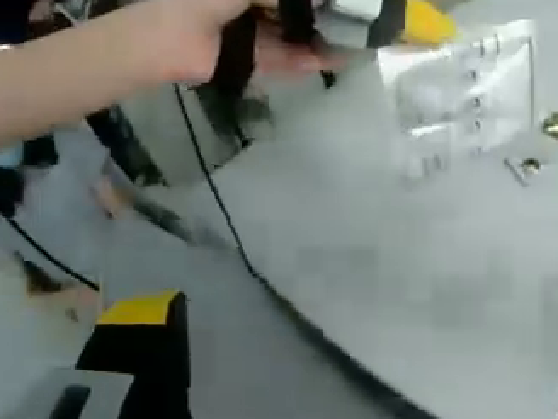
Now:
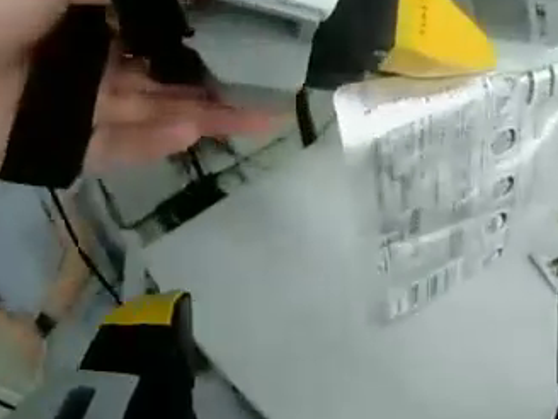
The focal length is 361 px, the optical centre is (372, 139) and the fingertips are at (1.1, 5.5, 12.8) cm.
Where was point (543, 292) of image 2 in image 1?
[515, 186]
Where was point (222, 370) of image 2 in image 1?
[261, 271]
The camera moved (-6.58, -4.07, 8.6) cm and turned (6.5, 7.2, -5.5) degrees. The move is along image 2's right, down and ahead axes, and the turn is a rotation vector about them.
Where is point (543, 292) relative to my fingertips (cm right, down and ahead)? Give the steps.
Same point in image 1: (515, 186)
Lens distortion: too large to triangulate
Depth ≈ 30.5 cm
Right of the camera ≈ 16.9 cm
Down from the camera ≈ 15.1 cm
Offset = (right, down, depth) − fingertips = (16.9, 15.1, 30.5) − (1.1, 5.5, 12.8) = (15.8, 9.6, 17.7) cm
If I closed now, would that point be between the fingertips? no
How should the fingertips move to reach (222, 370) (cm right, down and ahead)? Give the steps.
Same point in image 1: (261, 271)
Lens distortion: too large to triangulate
Depth ≈ 26.2 cm
Right of the camera ≈ -13.9 cm
Down from the camera ≈ 21.4 cm
Offset = (right, down, depth) − fingertips = (-13.9, 21.4, 26.2) − (1.1, 5.5, 12.8) = (-15.0, 15.9, 13.4) cm
If I closed now, would that point be between the fingertips? no
